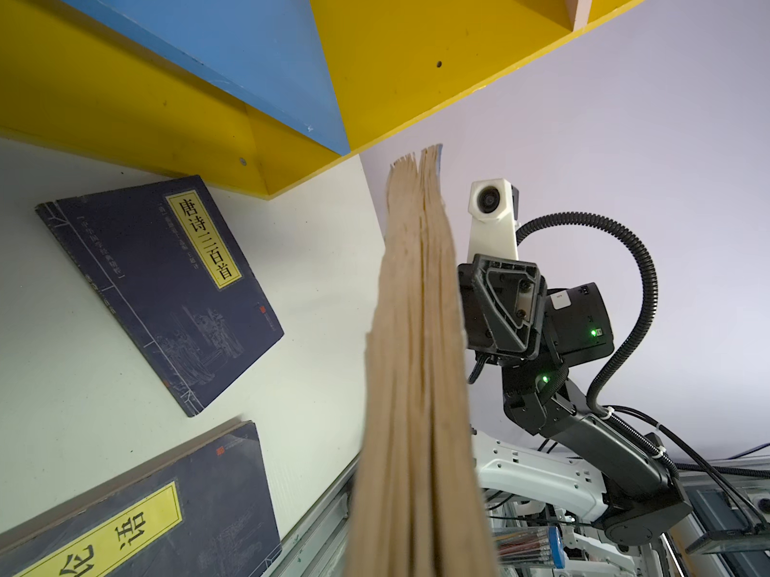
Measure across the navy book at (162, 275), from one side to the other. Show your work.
Actual span ≈ 13.6 cm
Edges: (113, 313), (227, 228)
Span in the image = √((227 - 113)² + (313 - 228)²) = 142 px
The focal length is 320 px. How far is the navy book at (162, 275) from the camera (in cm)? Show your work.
Depth = focal length × actual span / span in the image = 320 × 13.6 / 142 = 30.6 cm
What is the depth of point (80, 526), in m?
0.204
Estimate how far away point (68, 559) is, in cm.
19.6
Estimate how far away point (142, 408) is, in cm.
26.0
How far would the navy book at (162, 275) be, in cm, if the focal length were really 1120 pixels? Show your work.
Depth = focal length × actual span / span in the image = 1120 × 13.6 / 142 = 107.3 cm
